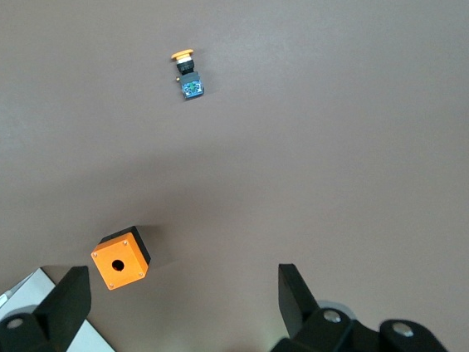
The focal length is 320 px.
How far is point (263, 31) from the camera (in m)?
0.544
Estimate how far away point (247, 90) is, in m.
0.562
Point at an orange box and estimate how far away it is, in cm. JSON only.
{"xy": [121, 256], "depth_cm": 55.3}
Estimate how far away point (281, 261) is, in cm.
61.7
